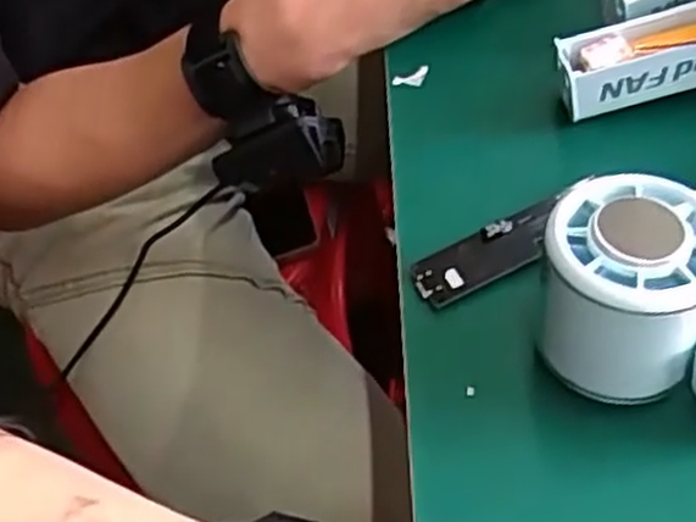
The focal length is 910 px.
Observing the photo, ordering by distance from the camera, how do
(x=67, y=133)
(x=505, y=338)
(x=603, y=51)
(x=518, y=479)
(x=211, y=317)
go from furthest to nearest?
(x=211, y=317) → (x=67, y=133) → (x=603, y=51) → (x=505, y=338) → (x=518, y=479)

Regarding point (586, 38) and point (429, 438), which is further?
point (586, 38)

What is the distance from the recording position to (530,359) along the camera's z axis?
1.094ft

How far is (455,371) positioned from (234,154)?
0.629 ft

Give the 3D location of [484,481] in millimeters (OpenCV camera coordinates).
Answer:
(46, 74, 305)

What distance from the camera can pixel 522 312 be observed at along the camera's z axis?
1.137 feet

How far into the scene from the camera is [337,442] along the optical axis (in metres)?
0.575

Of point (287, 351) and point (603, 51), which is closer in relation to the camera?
point (603, 51)

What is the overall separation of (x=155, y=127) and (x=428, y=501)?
259 mm

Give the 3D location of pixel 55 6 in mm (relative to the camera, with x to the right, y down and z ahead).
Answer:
(-193, -168, 611)

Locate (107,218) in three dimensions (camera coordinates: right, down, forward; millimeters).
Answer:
(-162, -28, 624)

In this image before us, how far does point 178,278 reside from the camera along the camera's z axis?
1.907ft

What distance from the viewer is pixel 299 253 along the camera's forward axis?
0.762 metres

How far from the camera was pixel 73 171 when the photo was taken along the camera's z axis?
0.489 meters

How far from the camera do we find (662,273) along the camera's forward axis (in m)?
0.275

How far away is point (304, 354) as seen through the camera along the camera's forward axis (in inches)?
23.41

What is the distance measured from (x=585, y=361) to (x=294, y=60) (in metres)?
0.220

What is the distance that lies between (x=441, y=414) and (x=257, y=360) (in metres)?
0.279

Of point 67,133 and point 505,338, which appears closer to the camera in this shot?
point 505,338

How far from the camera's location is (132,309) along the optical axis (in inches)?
22.80

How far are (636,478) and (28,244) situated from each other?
0.474 meters

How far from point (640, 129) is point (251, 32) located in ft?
0.611

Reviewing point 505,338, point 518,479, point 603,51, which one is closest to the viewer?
point 518,479
